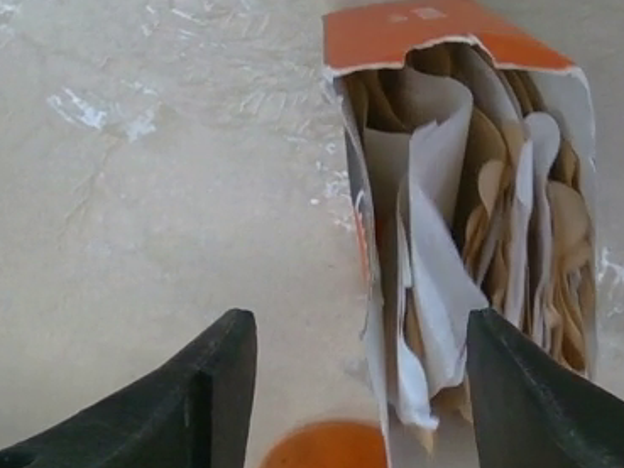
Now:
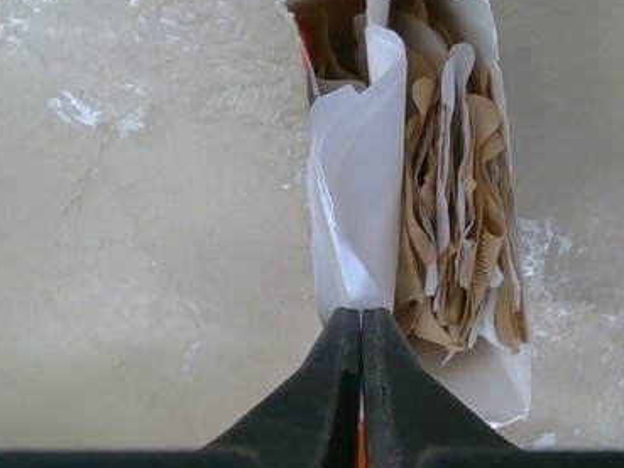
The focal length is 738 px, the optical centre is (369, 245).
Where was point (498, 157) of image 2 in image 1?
[582, 267]
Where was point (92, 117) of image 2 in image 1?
[96, 118]
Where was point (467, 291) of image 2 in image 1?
moved
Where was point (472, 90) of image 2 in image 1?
[554, 178]
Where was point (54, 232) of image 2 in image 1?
[59, 239]
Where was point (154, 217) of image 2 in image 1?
[168, 227]
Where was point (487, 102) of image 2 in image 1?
[573, 195]
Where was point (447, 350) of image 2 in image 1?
hidden
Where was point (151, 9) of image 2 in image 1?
out of view
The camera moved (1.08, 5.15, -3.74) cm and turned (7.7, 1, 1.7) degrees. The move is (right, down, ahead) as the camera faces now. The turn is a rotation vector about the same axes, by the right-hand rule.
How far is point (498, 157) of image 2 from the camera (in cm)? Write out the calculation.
Match in image 1: (582, 267)
Lens distortion: small
With the camera's turn undone = (582, 267) rotated by (-7.7, -1, -1.7) degrees = (573, 361)
Parallax in y = 361 − 157 = 204 px
Pixels from centre = 361 − 245 = 116 px
Depth = (focal length × move down − pixels from centre × move ahead) / parallax = (738 × 5.15 − 116 × (-3.74)) / 204 = (3800.7 − (-433.84)) / 204 = 4234.54 / 204 = 20.8 cm
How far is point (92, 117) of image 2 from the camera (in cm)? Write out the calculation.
Match in image 1: (96, 118)
Lens distortion: small
With the camera's turn undone = (96, 118) rotated by (-7.7, -1, -1.7) degrees = (83, 226)
Parallax in y = 226 − 117 = 109 px
Pixels from centre = 226 − 245 = -19 px
Depth = (focal length × move down − pixels from centre × move ahead) / parallax = (738 × 5.15 − (-19) × (-3.74)) / 109 = (3800.7 − 71.06) / 109 = 3729.64 / 109 = 34.2 cm
